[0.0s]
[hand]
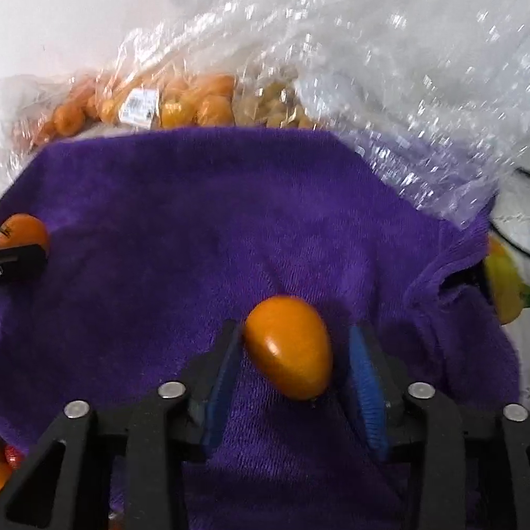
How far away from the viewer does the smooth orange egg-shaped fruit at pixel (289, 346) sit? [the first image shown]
104 millimeters.
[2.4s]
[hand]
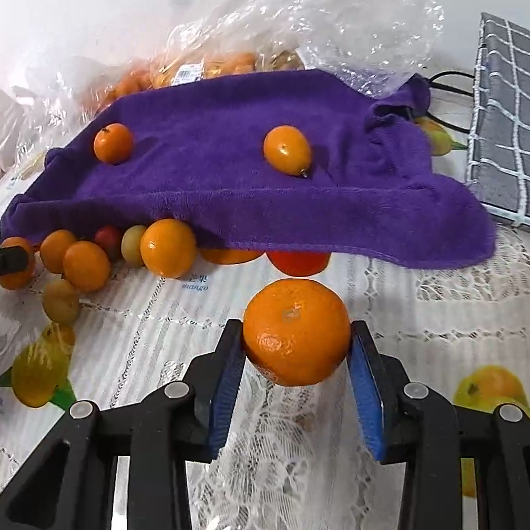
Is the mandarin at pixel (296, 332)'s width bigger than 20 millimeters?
Yes.
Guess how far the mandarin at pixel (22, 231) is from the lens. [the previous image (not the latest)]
151 millimeters.
